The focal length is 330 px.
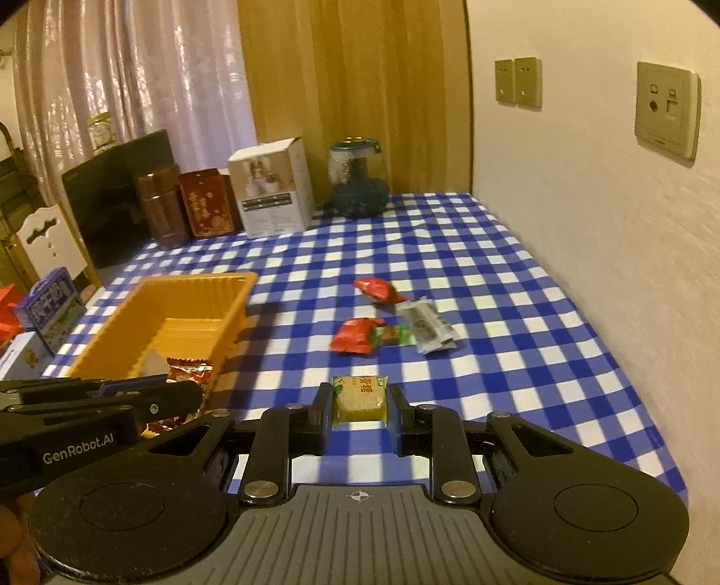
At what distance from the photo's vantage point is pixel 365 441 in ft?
0.959

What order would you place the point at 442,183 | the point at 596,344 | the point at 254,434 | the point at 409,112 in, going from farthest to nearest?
1. the point at 442,183
2. the point at 409,112
3. the point at 596,344
4. the point at 254,434

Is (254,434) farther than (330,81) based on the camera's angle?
No

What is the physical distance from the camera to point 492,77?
20.15 inches

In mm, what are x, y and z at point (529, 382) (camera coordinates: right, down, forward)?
(181, 75, 318)

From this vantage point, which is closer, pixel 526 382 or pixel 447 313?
pixel 526 382

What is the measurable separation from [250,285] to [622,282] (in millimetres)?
463

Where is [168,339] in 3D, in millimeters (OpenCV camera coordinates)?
(-283, 42, 444)

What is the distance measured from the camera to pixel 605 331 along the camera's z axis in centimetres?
34.1

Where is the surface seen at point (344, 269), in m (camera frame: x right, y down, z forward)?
(-0.021, -0.068, 0.543)

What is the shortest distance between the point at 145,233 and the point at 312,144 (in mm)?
605

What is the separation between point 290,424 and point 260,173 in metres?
0.624

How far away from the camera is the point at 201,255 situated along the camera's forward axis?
65.8cm

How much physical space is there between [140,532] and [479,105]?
819 millimetres

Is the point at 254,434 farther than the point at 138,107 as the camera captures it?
No

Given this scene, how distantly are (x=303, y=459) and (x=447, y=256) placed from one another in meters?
0.397

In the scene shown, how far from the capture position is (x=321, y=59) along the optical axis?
0.580 meters

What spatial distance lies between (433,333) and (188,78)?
5.536 feet

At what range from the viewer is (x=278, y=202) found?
2.111 ft

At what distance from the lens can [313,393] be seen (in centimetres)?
34.5

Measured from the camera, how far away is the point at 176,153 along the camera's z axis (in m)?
1.427

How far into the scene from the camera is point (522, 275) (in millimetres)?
474

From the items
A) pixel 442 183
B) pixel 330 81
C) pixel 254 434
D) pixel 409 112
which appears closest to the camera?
pixel 254 434
